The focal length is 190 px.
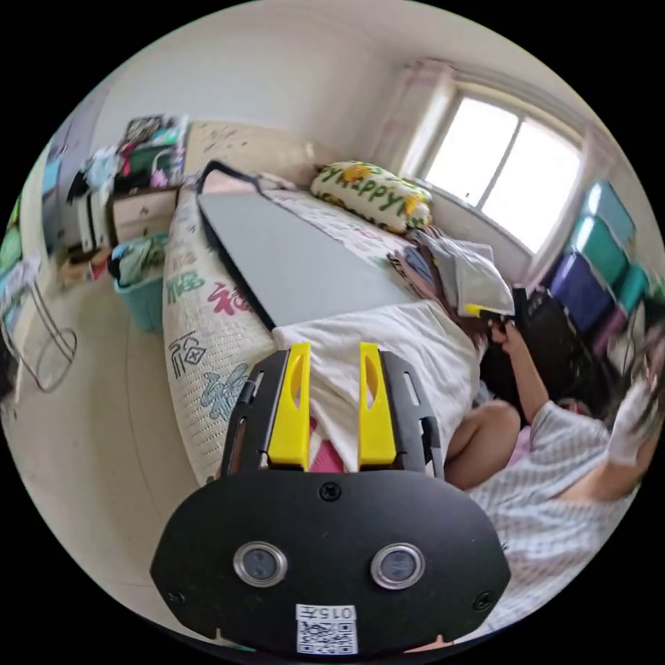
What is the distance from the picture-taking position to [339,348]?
31.6cm

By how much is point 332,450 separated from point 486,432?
1.589ft

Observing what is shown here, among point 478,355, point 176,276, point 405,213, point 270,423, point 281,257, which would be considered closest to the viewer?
point 270,423

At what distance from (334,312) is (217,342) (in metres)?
0.247

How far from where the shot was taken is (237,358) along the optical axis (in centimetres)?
27.9

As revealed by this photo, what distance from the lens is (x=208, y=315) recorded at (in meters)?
0.316

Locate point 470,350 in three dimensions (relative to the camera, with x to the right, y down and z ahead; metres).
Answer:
(0.405, 0.030, 0.505)

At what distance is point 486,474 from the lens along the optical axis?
36.0 centimetres

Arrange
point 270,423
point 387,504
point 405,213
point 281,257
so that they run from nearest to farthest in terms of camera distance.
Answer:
1. point 387,504
2. point 270,423
3. point 281,257
4. point 405,213

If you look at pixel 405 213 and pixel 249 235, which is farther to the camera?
pixel 405 213

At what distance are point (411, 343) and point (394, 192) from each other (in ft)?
5.018

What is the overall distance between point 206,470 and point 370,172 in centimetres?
208.2

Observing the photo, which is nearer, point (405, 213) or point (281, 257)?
point (281, 257)

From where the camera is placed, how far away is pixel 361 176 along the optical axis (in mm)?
1342

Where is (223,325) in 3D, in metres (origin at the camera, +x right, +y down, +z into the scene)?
(-0.202, -0.025, 0.313)

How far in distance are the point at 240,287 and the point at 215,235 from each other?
32.4cm

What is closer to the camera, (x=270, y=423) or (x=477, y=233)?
(x=270, y=423)

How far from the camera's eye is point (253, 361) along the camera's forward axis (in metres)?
0.284

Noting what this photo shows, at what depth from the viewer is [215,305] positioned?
339 millimetres

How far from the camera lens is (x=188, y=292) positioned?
34.0 centimetres

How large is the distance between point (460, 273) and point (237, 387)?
2.536 ft

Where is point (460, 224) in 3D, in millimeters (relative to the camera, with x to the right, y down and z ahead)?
(1190, -1104, 1436)

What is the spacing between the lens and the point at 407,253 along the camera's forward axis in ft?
2.492
